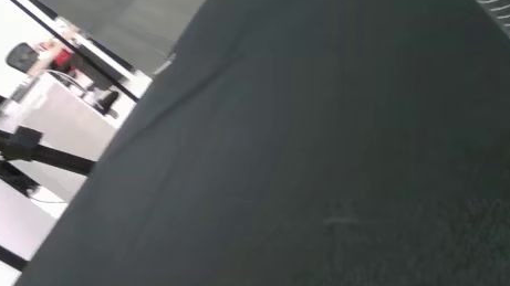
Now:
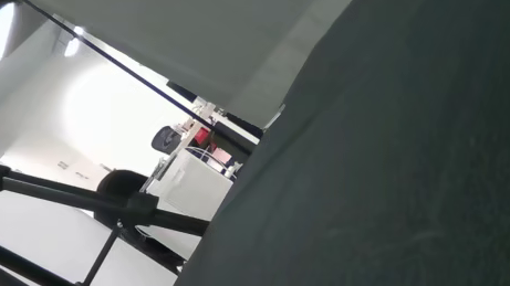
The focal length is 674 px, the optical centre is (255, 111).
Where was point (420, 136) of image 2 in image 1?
[331, 127]
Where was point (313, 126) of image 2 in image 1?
[214, 87]
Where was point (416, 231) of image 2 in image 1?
[330, 214]
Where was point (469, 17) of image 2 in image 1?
[376, 21]
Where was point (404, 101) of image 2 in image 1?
[313, 87]
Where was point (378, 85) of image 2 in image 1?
[285, 64]
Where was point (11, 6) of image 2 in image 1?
out of view
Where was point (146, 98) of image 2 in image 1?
[2, 10]
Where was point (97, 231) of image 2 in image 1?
out of view
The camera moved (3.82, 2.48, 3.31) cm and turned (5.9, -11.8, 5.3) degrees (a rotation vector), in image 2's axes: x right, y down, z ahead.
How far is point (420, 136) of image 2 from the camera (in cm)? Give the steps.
Same point in image 1: (331, 127)
Lens distortion: small
Without the rotation = (331, 127) rotated by (-5.9, 11.8, -5.3) degrees = (483, 185)
Parallax in x = 483 - 420 = 63 px
Pixels from centre = 483 - 255 = 228 px
Depth = (focal length * move right - pixels from centre * move ahead) / parallax = (674 * 3.82 - 228 * 3.31) / 63 = (2574.68 - 754.68) / 63 = 1820 / 63 = 28.9 cm
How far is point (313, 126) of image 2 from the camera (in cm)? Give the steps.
Same point in image 1: (214, 87)
Lens distortion: small
Without the rotation = (214, 87) rotated by (-5.9, 11.8, -5.3) degrees = (355, 154)
Parallax in x = 355 - 313 = 42 px
Pixels from centre = 355 - 255 = 100 px
Depth = (focal length * move right - pixels from centre * move ahead) / parallax = (674 * 3.82 - 100 * 3.31) / 42 = (2574.68 - 331) / 42 = 2243.68 / 42 = 53.4 cm
